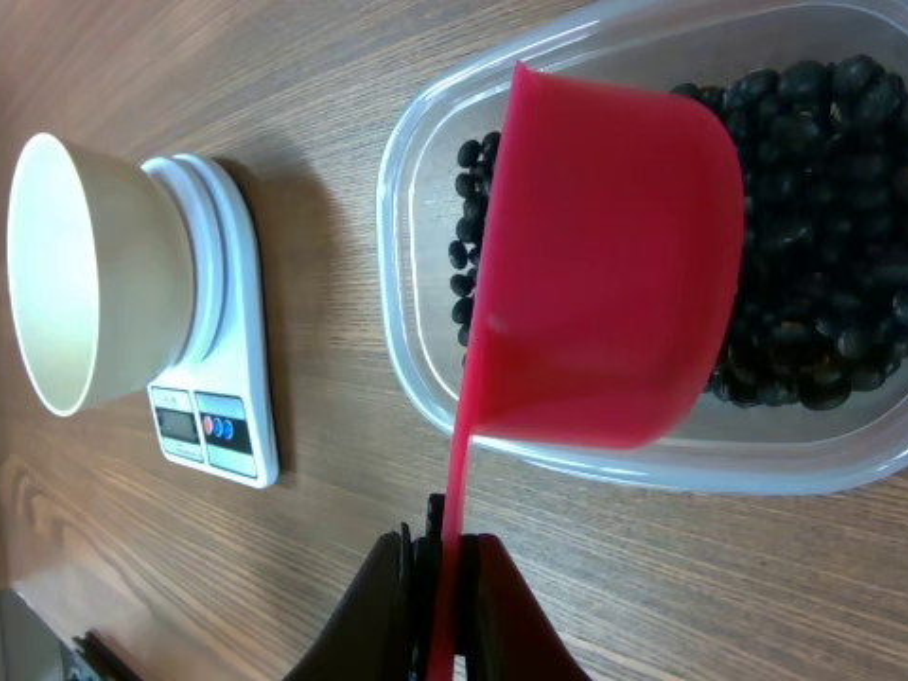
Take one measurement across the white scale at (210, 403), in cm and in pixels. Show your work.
True size ~ 21.7 cm
Edge pixels: (188, 155), (217, 475)
Apparent size = sqrt((217 - 188)**2 + (475 - 155)**2) = 321 px
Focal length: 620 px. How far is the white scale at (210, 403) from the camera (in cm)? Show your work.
Distance from the camera = focal length * true size / apparent size = 620 * 21.7 / 321 = 41.9 cm
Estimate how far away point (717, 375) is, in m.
0.183
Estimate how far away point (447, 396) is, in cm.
20.5
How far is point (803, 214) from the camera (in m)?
0.165
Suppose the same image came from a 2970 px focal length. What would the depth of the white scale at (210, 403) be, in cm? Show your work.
Distance from the camera = focal length * true size / apparent size = 2970 * 21.7 / 321 = 200.8 cm
